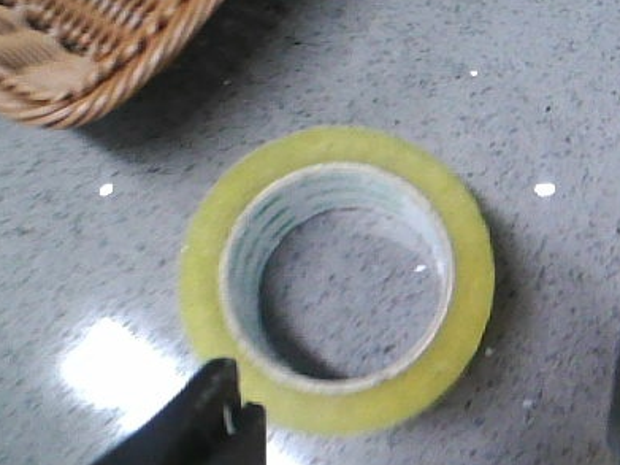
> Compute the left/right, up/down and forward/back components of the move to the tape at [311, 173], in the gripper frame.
Left by 43 mm, then down by 22 mm, then forward by 172 mm
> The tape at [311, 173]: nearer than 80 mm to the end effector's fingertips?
No
